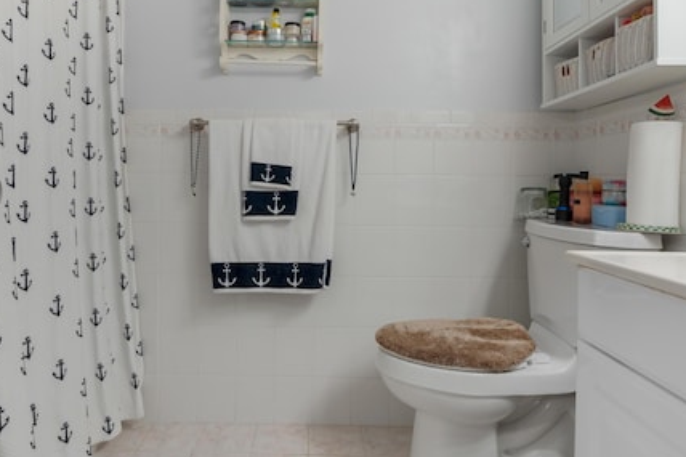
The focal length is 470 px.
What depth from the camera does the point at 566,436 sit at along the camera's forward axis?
1.57 metres

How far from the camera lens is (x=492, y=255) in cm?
185

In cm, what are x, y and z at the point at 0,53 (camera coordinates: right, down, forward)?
(-79, -40, 99)

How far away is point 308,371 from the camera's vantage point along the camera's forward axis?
1.84 meters

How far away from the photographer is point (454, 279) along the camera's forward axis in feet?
6.07

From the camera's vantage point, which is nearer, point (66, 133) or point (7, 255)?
point (7, 255)

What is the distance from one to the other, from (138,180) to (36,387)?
0.84 m

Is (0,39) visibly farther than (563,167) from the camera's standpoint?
No

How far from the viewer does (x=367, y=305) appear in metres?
1.83

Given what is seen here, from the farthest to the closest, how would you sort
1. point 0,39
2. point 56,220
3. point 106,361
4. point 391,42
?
point 391,42 → point 106,361 → point 56,220 → point 0,39

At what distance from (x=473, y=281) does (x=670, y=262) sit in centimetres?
101

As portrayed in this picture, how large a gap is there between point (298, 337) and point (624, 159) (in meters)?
1.26

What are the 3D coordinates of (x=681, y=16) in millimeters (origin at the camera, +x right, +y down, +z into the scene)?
(796, -505, 1162)

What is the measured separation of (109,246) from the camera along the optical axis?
4.96 ft

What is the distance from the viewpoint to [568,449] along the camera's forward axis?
1.56 metres

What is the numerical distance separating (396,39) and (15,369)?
157 centimetres

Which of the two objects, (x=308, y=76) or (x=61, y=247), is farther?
(x=308, y=76)

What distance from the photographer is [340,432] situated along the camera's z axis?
1819 mm

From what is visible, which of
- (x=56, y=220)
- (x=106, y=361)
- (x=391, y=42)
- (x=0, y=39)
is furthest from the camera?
(x=391, y=42)

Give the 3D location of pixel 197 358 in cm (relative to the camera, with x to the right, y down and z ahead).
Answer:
(-56, 49, 180)

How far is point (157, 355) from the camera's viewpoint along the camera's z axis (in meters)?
1.78

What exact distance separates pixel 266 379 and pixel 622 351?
1.32m
